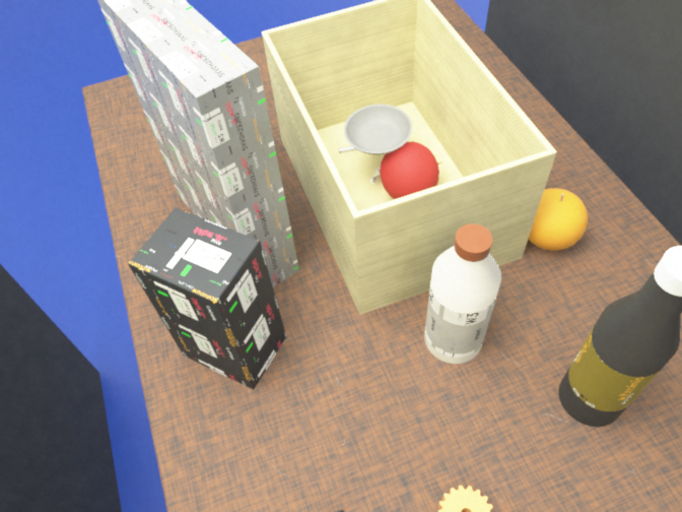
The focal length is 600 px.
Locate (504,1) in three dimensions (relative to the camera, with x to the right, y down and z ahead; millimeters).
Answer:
(289, -449, 1062)

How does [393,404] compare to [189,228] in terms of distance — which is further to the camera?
[393,404]

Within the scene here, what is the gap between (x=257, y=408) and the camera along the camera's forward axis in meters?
0.606

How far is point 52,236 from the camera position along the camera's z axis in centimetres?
183.6

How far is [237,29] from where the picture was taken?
2.407 meters

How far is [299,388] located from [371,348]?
87 mm

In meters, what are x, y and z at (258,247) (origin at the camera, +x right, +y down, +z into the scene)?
(-0.071, -0.007, 0.510)

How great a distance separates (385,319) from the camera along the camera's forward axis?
0.658 metres

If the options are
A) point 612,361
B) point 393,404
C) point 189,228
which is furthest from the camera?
point 393,404

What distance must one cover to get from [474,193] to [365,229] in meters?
0.109

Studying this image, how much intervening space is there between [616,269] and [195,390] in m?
0.481

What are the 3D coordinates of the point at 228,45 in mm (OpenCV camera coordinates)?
(-91, -171, 484)

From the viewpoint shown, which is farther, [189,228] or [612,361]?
[189,228]

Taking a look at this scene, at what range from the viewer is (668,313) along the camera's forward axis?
0.430 m

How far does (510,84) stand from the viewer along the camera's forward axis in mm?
869

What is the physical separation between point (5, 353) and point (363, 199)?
28.21 inches

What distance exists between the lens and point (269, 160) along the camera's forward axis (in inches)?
21.46

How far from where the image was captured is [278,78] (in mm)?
683

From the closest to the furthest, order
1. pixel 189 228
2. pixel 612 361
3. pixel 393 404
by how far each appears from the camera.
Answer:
pixel 612 361 → pixel 189 228 → pixel 393 404

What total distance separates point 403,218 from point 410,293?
0.451 ft

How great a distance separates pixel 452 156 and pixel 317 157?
24.4 centimetres

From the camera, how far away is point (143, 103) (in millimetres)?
640
